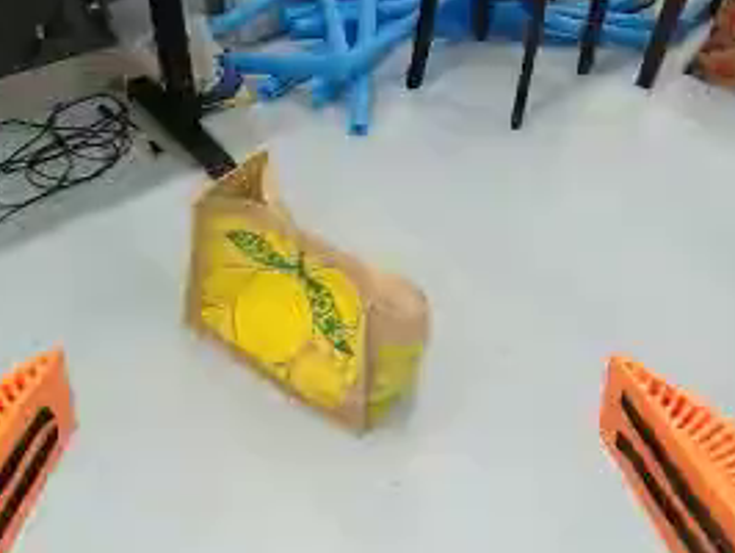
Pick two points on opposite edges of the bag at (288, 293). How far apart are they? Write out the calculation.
Real span ≈ 47.0 cm
Edge pixels: (193, 208), (402, 394)
Span in the image = √((402 - 193)² + (394 - 208)²) = 280 px
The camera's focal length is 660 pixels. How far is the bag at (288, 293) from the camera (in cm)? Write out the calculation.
Distance from the camera = focal length · real span / span in the image = 660 · 47.0 / 280 = 110.8 cm
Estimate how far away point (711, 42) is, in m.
2.00
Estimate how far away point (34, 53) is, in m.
1.82
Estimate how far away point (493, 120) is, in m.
1.88
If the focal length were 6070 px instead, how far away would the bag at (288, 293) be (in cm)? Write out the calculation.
Distance from the camera = focal length · real span / span in the image = 6070 · 47.0 / 280 = 1018.9 cm
